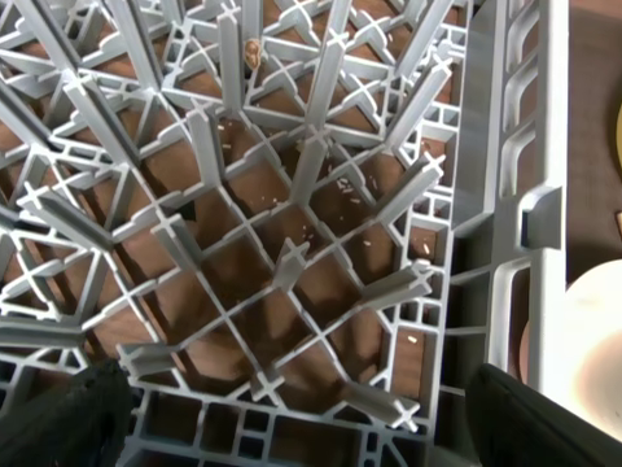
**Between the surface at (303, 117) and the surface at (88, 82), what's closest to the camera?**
the surface at (88, 82)

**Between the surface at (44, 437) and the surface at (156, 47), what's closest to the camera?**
the surface at (44, 437)

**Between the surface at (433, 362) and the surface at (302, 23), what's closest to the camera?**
the surface at (433, 362)

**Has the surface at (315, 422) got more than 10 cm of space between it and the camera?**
yes

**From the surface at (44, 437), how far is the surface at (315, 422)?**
18.0 cm

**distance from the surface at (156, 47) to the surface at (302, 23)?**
10.0 cm

